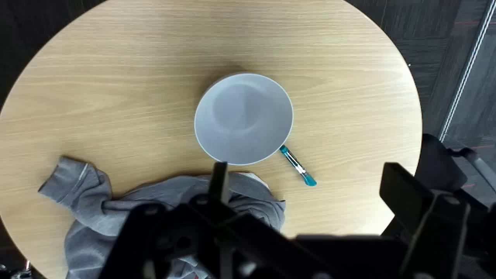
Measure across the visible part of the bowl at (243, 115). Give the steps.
Real size ≈ 16.8 cm
Edge pixels: (230, 164), (257, 74)
Size in pixels = √((257 - 230)² + (164 - 74)²) = 94 px
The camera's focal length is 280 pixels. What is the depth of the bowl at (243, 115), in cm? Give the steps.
Depth = focal length · real size / size in pixels = 280 · 16.8 / 94 = 50.0 cm
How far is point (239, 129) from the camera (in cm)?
55.0
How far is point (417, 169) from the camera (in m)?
1.08
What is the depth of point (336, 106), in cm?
57.9
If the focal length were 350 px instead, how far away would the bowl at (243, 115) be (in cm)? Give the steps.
Depth = focal length · real size / size in pixels = 350 · 16.8 / 94 = 62.6 cm
